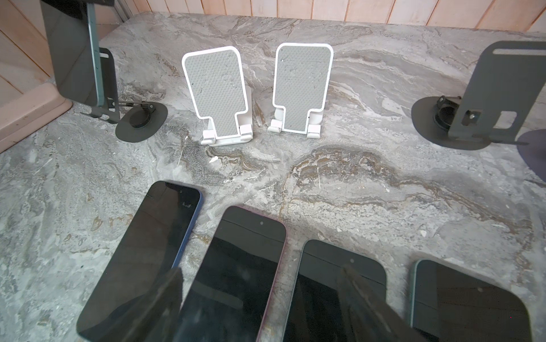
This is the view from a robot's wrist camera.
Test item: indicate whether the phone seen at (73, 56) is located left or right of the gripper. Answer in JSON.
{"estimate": "left"}
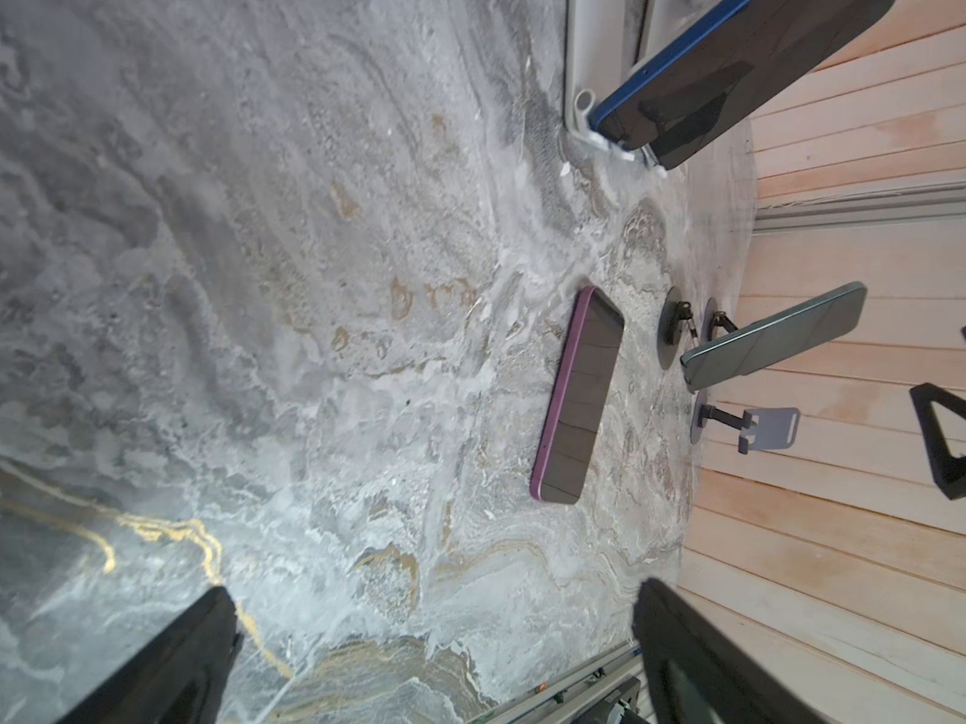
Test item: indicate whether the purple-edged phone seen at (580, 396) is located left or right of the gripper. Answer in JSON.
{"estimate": "right"}
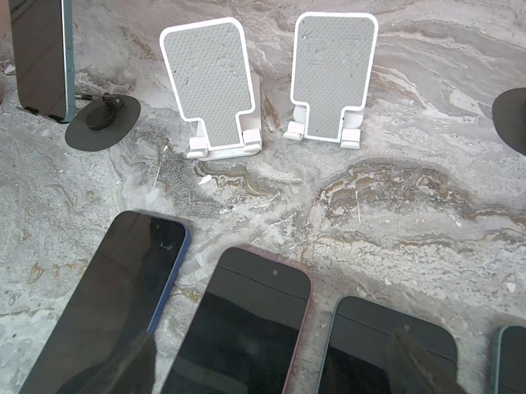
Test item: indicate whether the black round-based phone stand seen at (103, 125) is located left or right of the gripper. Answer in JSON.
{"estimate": "left"}
